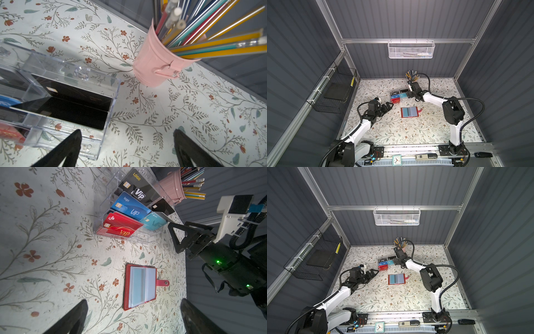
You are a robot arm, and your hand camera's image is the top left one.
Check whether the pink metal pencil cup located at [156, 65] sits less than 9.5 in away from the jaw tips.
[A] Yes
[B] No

A

